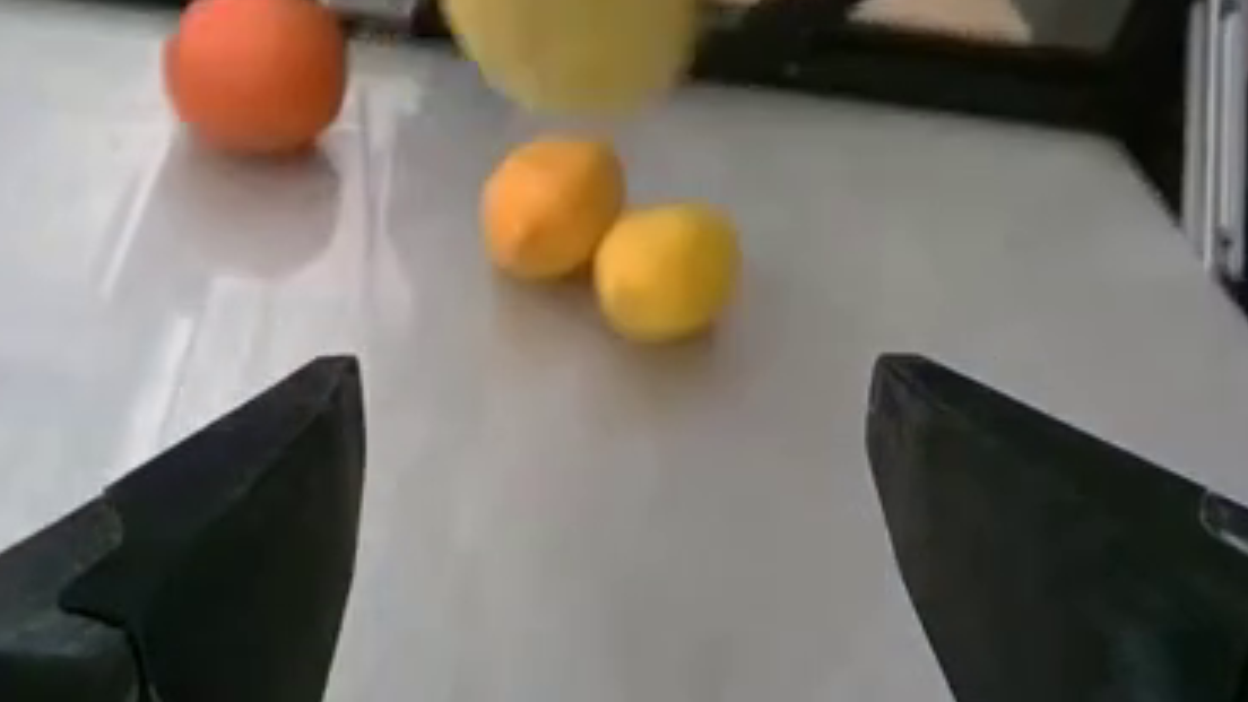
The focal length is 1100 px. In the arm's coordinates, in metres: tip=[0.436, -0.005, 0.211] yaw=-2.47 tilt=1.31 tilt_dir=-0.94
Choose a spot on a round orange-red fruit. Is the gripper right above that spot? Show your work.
Round orange-red fruit: pixel (256, 66)
Spot straight below the gripper: below the image
Offset right in the image: about -0.098 m
Offset up in the image: about 0.324 m
Image right, in the arm's axes = (cos(yaw), sin(yaw)) = (cos(-2.47), sin(-2.47)) = (-0.783, -0.622)
Image up, in the arm's axes = (-sin(yaw), cos(yaw)) = (0.622, -0.783)
Move = offset right * image right + offset up * image up = -0.098 * (-0.783, -0.622) + 0.324 * (0.622, -0.783) = (0.278, -0.193) m
Goal = tip + move = (0.436, -0.005) + (0.278, -0.193) = (0.714, -0.198) m
Distance to move = sqrt(0.278^2 + (-0.193)^2) = 0.338 m
Lined up (within 0.02 m)? 0.338 >= 0.02, so no
